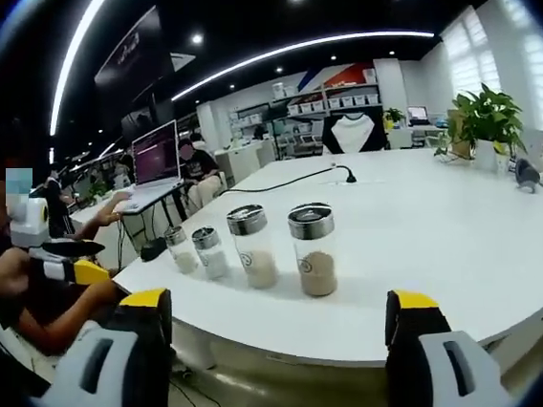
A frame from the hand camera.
Prompt: From this vantage point, how far off is pixel 230,360 in cm? A rough figure will do. Leave out the unit.
Response: 80

Prompt: From this vantage point, how far off is pixel 322,190 in cm? A rough figure will do. Leave out the unit.
Response: 65

Prompt: From this vantage point, how far off is pixel 282,245 in cm? A rough figure will do. Leave out the unit.
Response: 41

Prompt: From this vantage point, how far off is pixel 374,124 in cm? A rough figure will do. Leave out the unit.
Response: 111

